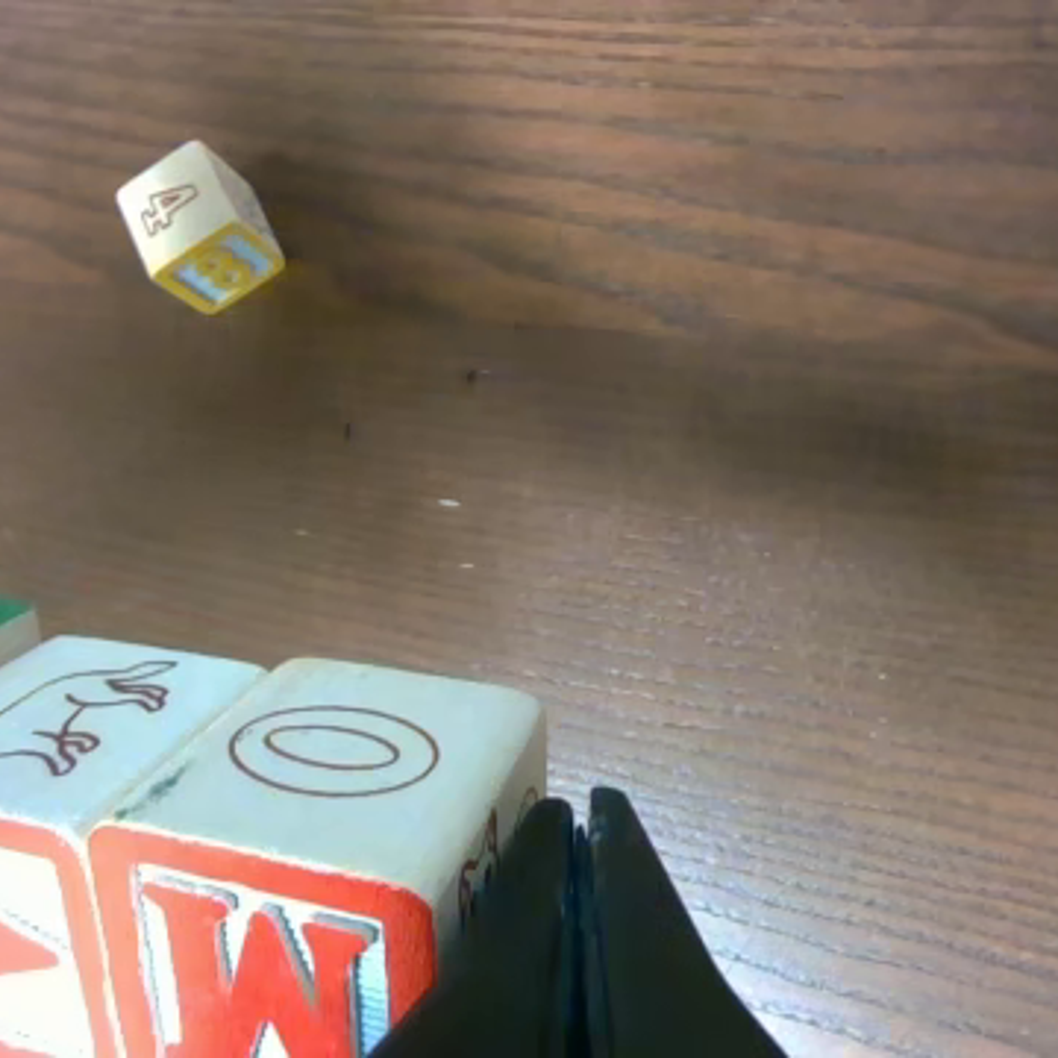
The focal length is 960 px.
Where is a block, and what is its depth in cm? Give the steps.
Pixel: (298, 850)
Endpoints: (92, 859), (492, 859)
Size in the image = 492 - 92 = 400 px
Real size: about 3.2 cm
Distance from the camera = focal length * real size / size in the image = 960 * 3.2 / 400 = 7.7 cm
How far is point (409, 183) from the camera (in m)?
0.276
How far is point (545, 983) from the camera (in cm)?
6.2
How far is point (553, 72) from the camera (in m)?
0.270
